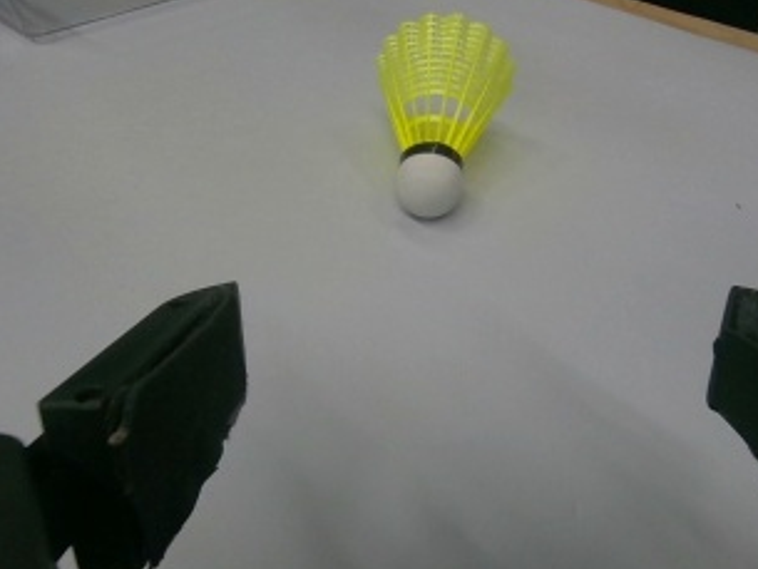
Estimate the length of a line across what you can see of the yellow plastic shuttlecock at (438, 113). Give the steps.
Physical size ≈ 4.9 cm
Edge pixels: (390, 121), (499, 105)
Size in the image = sqrt((499 - 390)^2 + (121 - 105)^2) = 110 px
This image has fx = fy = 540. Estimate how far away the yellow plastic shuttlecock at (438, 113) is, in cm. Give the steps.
Distance = focal length * physical size / size in the image = 540 * 4.9 / 110 = 24.1 cm
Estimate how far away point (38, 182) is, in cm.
23.3
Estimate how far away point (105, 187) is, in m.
0.233
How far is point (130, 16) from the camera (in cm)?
35.8
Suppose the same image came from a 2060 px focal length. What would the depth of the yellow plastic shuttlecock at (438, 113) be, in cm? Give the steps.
Distance = focal length * physical size / size in the image = 2060 * 4.9 / 110 = 91.8 cm
